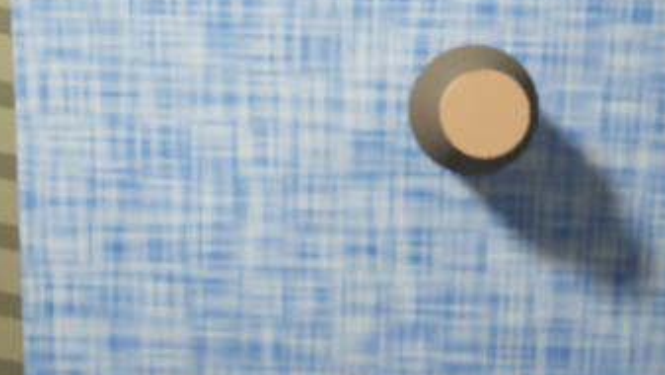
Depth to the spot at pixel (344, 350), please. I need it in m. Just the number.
0.343
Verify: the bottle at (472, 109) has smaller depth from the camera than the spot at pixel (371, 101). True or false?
True
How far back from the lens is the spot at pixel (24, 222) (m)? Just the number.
0.351
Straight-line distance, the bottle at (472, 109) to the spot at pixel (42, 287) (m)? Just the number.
0.265
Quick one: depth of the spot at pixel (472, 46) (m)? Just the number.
0.233
